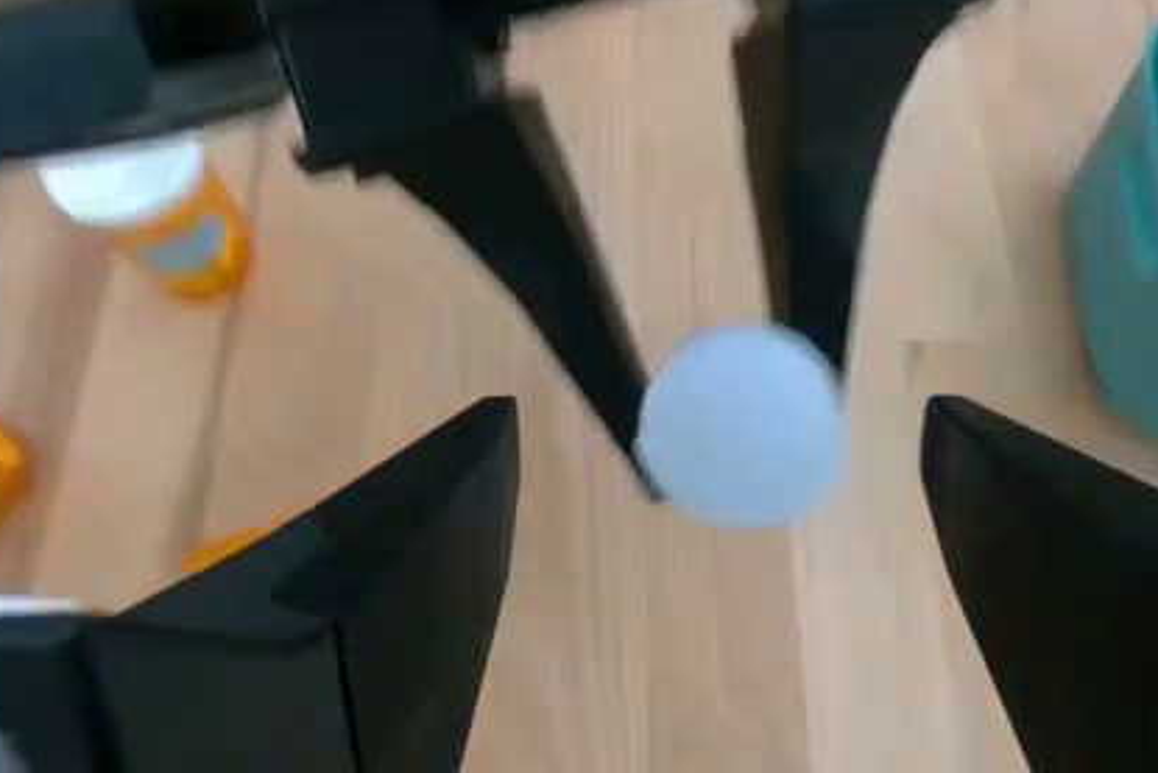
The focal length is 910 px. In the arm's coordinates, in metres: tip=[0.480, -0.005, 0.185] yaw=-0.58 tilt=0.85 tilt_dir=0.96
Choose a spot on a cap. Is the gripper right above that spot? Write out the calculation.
Cap: pixel (740, 425)
Where the gripper would land: (712, 449)
Error right in the picture: about 0.004 m
Error up in the picture: about 0.004 m
Picture right, in the arm's axes = (cos(yaw), sin(yaw)) = (cos(-0.58), sin(-0.58)) = (0.836, -0.548)
Picture up, in the arm's axes = (-sin(yaw), cos(yaw)) = (0.548, 0.836)
Move = error right * picture right + error up * picture up = 0.004 * (0.836, -0.548) + 0.004 * (0.548, 0.836) = (0.006, 0.001) m
New position = tip + move = (0.480, -0.005) + (0.006, 0.001) = (0.486, -0.004) m
Distance to move = sqrt(0.006^2 + 0.001^2) = 0.006 m
Lined up (within 0.02 m)? 0.006 < 0.02, so yes
